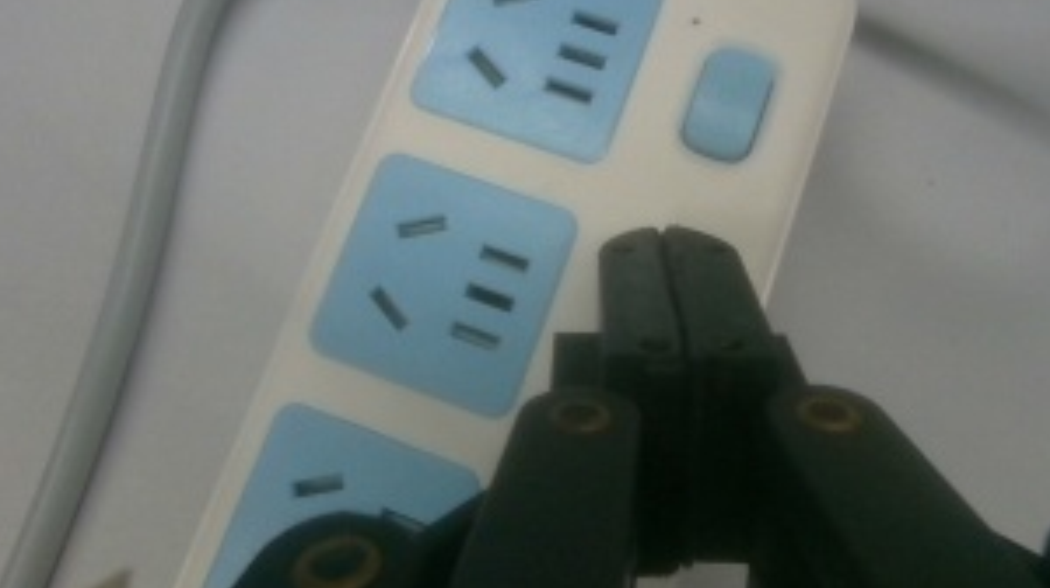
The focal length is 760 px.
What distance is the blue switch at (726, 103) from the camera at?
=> Somewhere near 12.3 centimeters.
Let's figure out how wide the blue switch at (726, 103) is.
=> roughly 1.2 centimeters
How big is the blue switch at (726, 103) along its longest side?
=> 1.8 centimeters.
